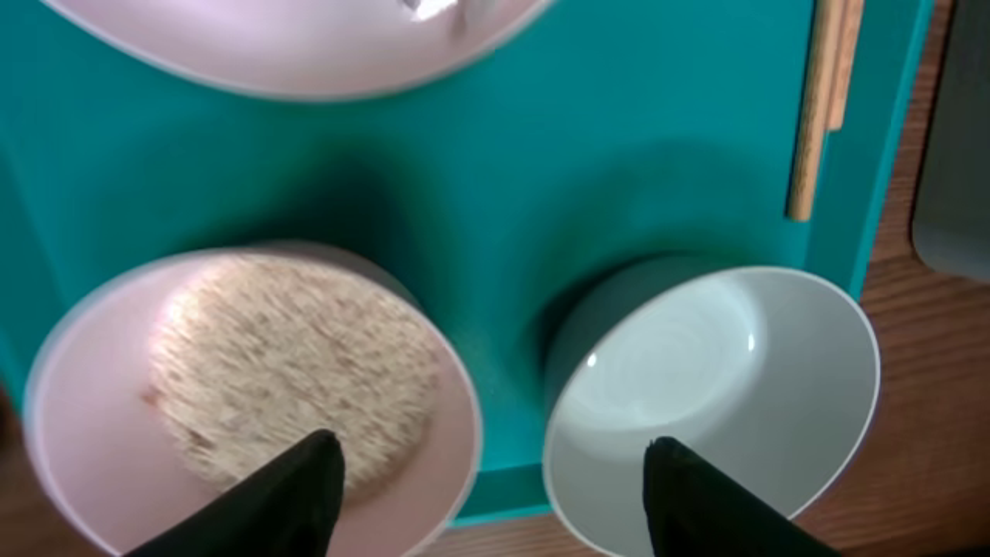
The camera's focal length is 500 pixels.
**Which of the gripper's sides, right or left, faces the white cup seen at column 713, row 355 from the wrist camera's view?
[A] right
[B] left**
A

**If this photo were rotated 180 degrees, which side would the white cup seen at column 713, row 355 be on, right or left?
[A] right
[B] left**
B

